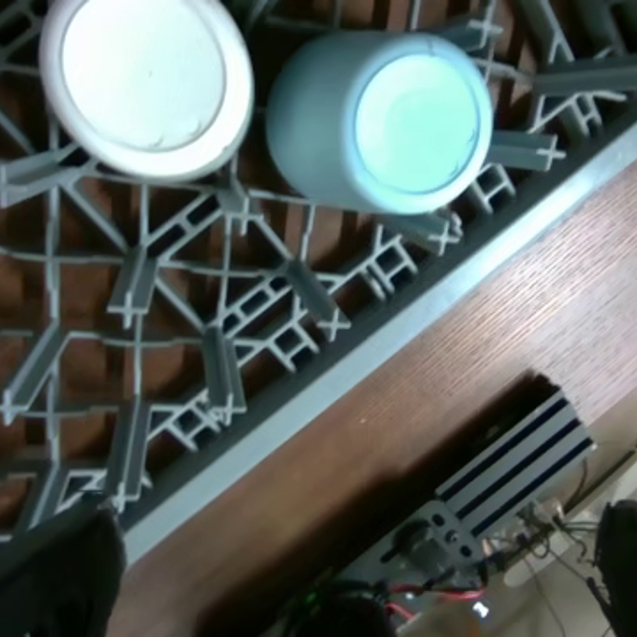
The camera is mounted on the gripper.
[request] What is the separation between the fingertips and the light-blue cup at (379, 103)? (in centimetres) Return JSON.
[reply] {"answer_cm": 13.5}
